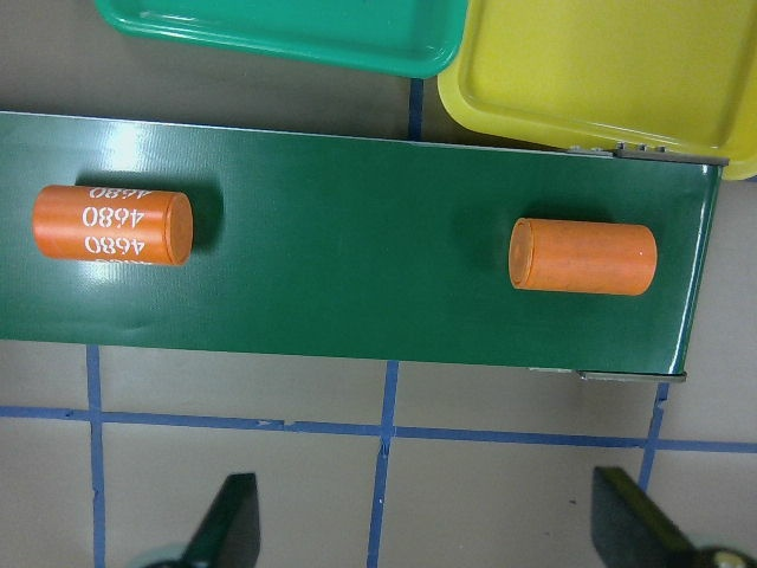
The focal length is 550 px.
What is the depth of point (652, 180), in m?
0.37
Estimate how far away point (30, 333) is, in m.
0.37
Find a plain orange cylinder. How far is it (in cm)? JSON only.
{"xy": [587, 257], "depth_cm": 34.1}
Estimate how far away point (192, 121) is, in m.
0.41
